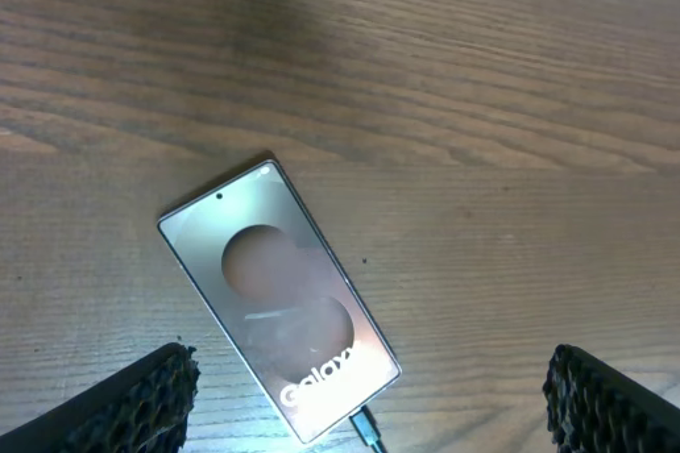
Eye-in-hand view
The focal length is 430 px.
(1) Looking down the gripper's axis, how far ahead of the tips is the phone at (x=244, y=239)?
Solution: about 15.5 centimetres
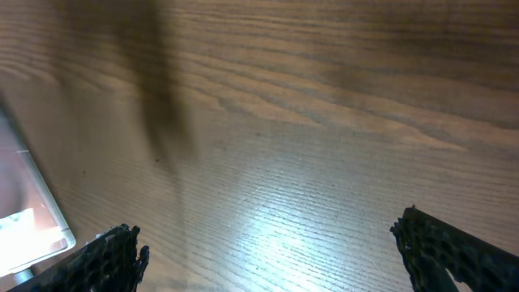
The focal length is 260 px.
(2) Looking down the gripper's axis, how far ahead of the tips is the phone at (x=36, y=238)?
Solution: about 6.3 centimetres
